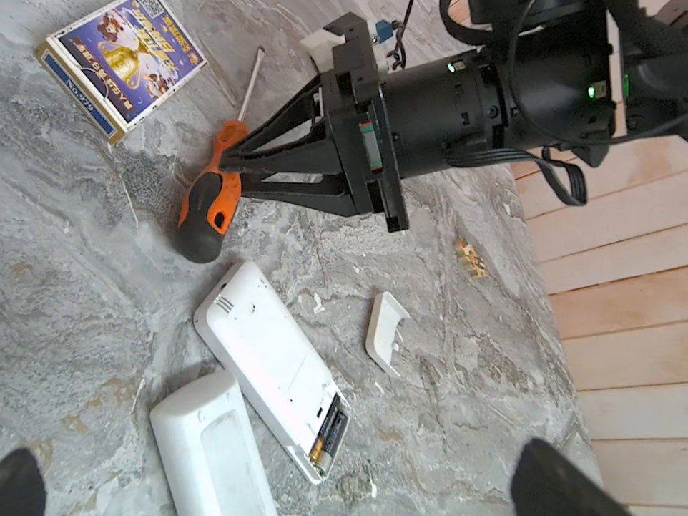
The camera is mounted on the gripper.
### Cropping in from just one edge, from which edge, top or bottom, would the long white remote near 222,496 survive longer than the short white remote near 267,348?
Top

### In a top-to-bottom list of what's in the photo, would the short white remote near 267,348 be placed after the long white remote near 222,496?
No

